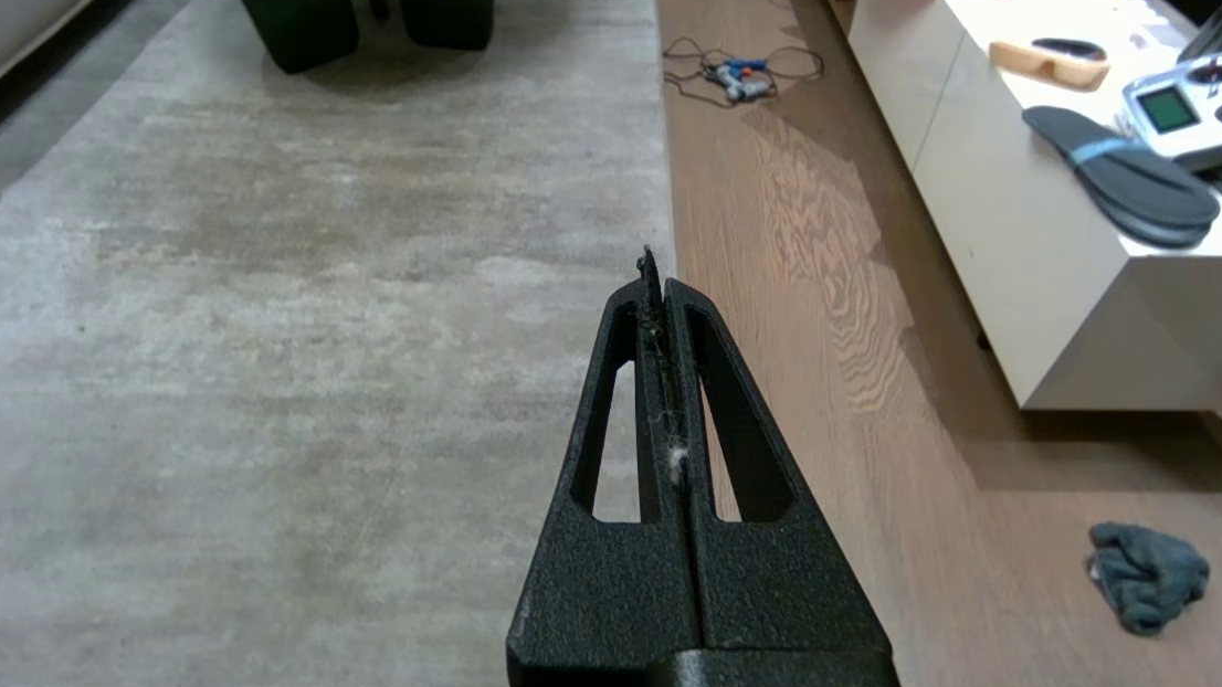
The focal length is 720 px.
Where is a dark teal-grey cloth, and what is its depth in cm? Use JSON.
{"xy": [1154, 570], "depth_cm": 89.2}
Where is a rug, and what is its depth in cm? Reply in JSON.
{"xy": [240, 349], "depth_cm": 122.4}
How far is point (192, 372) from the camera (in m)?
1.190
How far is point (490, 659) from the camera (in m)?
0.840
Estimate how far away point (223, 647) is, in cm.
90.0
